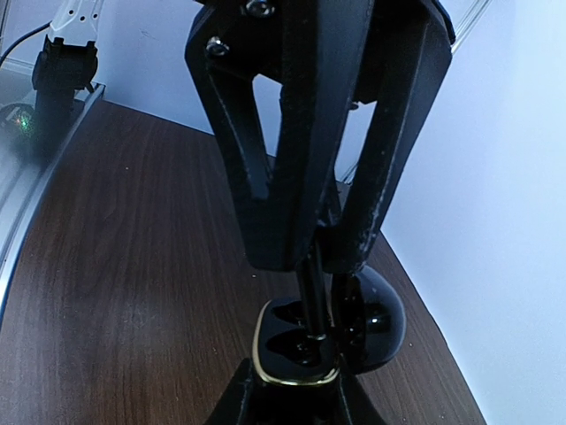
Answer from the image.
For pixel 381,349 and pixel 443,148, which is farther from the camera?
pixel 443,148
How much distance separates the camera from pixel 155,168? Roughly is fine. Spell it out.
forty-four centimetres
Pixel 432,398 further away than pixel 489,143? Yes or no?
no
depth from camera for pixel 378,81
Roughly is fine. Spell it out.
eight centimetres
From the camera, how far is pixel 301,240? Roughly is fine. Spell it out.
six centimetres
Checking: how far is pixel 301,240 from pixel 443,148? Roughly is fine. Spell it out.
seventy-four centimetres
